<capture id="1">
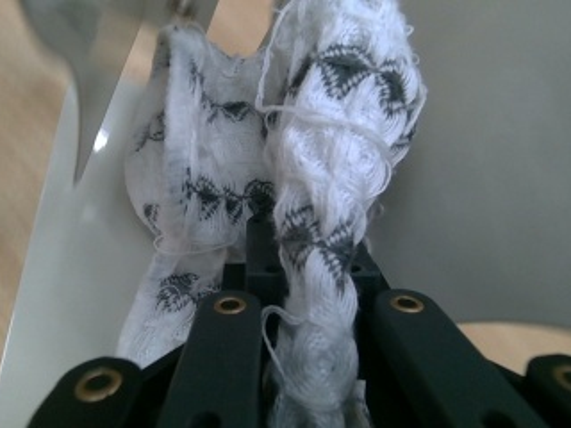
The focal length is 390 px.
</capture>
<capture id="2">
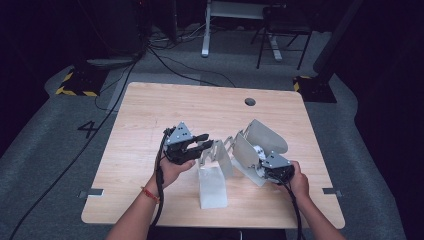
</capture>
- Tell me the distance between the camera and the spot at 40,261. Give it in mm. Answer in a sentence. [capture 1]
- The camera is 109 millimeters from the spot at 40,261.
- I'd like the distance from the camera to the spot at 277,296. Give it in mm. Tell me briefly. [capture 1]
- Around 79 millimeters.
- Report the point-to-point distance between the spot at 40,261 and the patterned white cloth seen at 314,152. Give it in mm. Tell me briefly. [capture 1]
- Just about 88 millimeters.
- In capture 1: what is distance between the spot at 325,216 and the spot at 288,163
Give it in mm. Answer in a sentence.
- My estimate is 14 millimeters.
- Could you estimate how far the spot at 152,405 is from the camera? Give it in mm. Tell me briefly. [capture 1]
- 58 millimeters or so.
